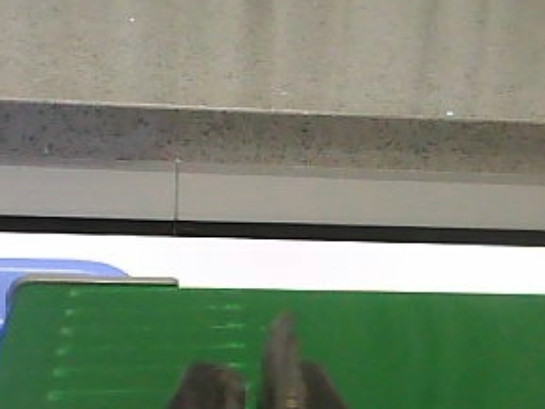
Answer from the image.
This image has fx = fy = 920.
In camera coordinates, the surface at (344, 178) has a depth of 61.3 cm.
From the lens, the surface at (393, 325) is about 42.7 cm away.
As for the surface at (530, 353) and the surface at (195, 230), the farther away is the surface at (195, 230).
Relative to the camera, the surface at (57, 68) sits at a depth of 63.3 cm.
